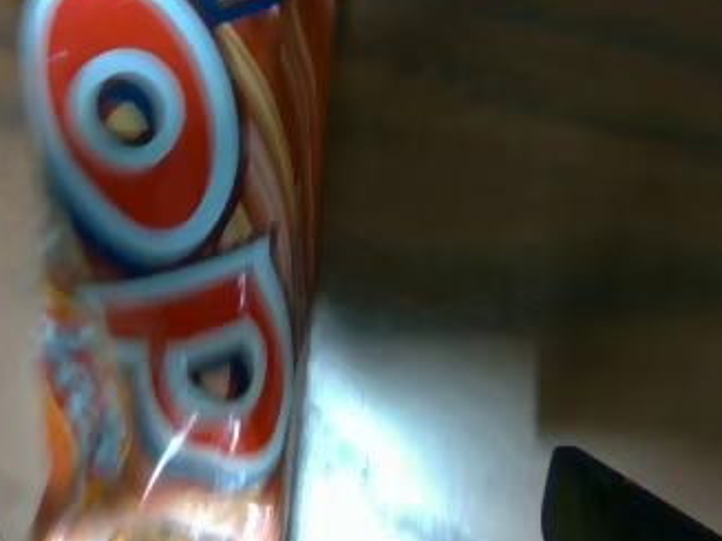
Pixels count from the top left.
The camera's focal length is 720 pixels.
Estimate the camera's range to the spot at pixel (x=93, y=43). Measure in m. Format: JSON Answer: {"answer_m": 0.073}
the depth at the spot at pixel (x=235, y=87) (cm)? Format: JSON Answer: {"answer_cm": 7.6}
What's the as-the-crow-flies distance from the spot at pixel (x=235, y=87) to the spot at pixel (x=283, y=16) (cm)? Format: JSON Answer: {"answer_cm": 1.0}
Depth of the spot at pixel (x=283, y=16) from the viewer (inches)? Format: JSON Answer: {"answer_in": 3.0}
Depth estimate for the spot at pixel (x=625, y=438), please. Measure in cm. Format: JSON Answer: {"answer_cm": 11.1}
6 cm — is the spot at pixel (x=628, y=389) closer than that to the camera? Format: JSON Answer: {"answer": false}
